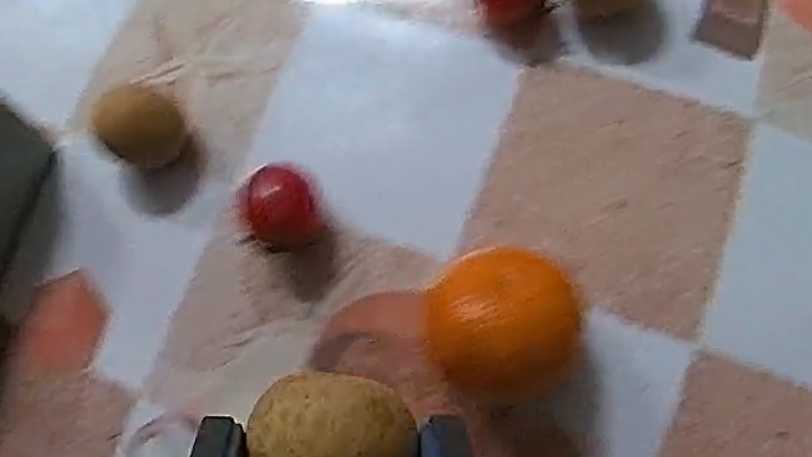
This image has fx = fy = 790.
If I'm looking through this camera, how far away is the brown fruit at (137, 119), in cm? 21.4 cm
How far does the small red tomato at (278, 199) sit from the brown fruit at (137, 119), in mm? 50 mm
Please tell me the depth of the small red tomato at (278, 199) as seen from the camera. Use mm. 197 mm
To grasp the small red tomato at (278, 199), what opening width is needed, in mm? 21 mm
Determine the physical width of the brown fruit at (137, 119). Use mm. 30 mm
